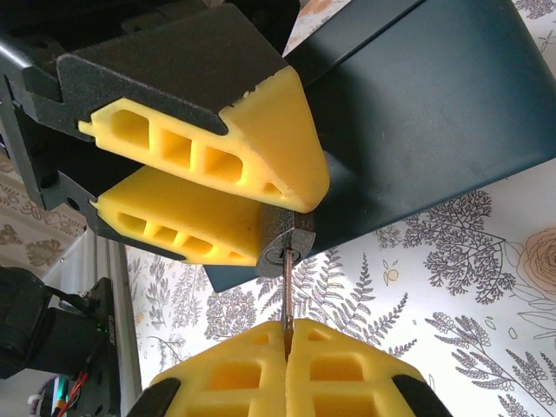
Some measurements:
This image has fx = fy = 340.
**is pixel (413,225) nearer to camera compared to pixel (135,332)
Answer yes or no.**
Yes.

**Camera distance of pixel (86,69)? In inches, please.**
2.8 inches.

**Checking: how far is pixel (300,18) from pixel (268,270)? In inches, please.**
20.6 inches.

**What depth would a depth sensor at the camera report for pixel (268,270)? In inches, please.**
4.3 inches.

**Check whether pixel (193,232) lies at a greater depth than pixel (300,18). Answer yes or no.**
No.

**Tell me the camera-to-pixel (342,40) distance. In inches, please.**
4.5 inches.

